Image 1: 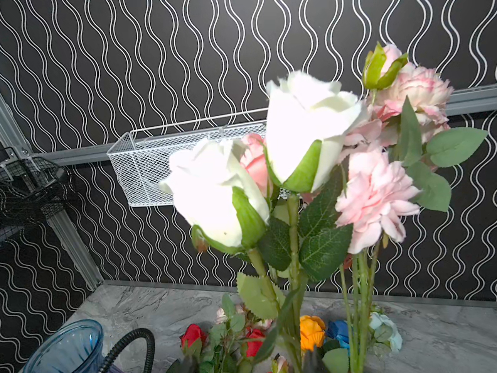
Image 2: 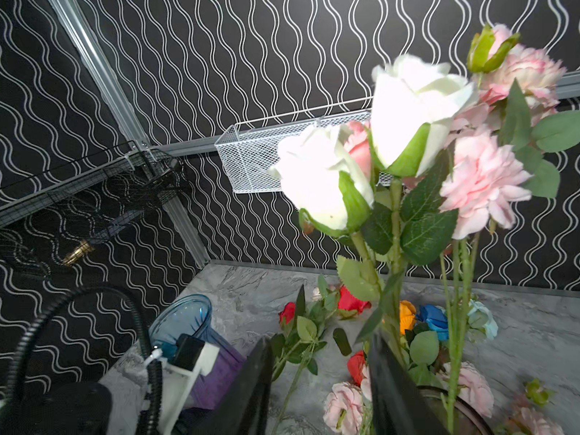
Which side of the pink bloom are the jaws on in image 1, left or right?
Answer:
Left.
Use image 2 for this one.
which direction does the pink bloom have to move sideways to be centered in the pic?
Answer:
Left.
